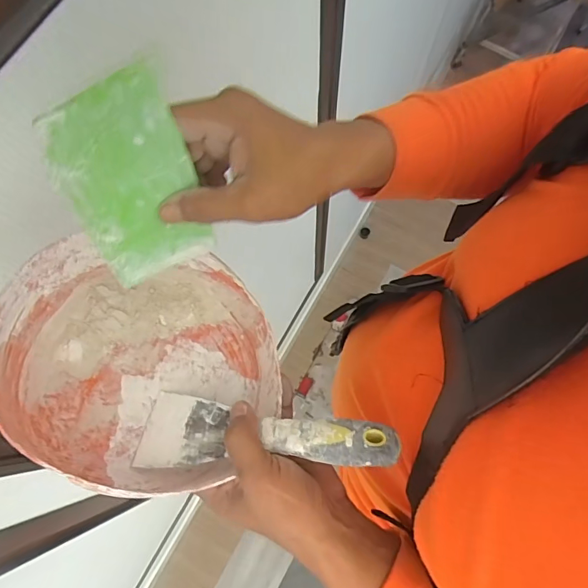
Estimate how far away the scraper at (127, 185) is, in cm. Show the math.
Edges: (86, 87), (175, 263)
Actual size across the view: about 12.3 cm
Size in pixels = sqrt((175 - 86)^2 + (263 - 87)^2) = 197 px
Focal length: about 440 px
Distance from the camera = focal length * actual size / size in pixels = 440 * 12.3 / 197 = 27.5 cm
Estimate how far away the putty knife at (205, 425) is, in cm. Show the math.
Edges: (141, 438), (399, 438)
Actual size across the view: about 18.8 cm
Size in pixels = 399 - 141 = 258 px
Distance from the camera = focal length * actual size / size in pixels = 440 * 18.8 / 258 = 32.1 cm
